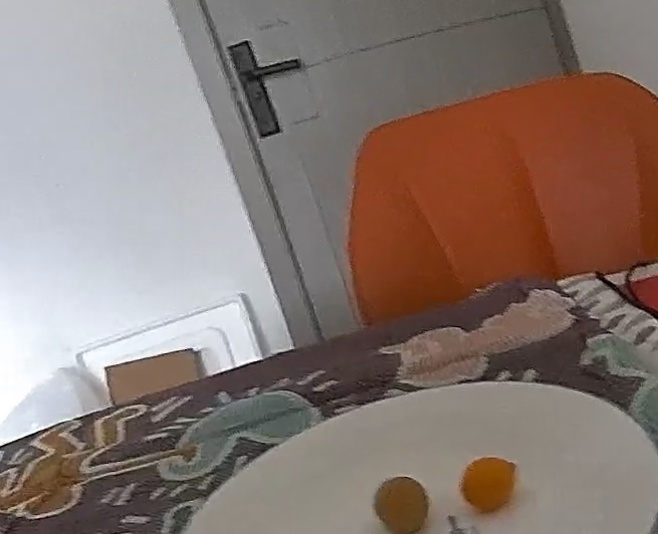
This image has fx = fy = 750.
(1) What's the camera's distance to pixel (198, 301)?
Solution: approx. 1.86m
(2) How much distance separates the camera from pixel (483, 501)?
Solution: approx. 0.32m
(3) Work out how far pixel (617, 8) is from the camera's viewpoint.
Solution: approx. 1.44m
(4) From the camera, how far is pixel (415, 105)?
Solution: approx. 1.78m
